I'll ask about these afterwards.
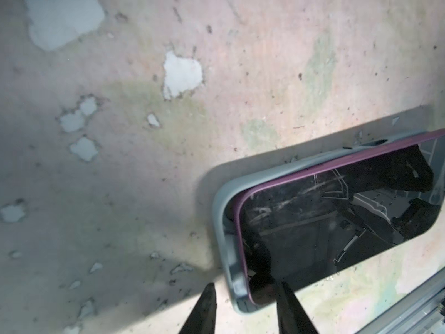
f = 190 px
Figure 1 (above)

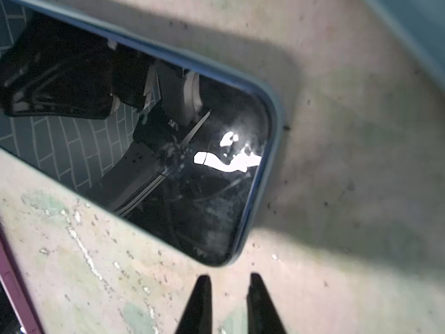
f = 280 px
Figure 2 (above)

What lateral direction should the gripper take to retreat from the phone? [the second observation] Right.
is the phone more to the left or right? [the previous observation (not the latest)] Right.
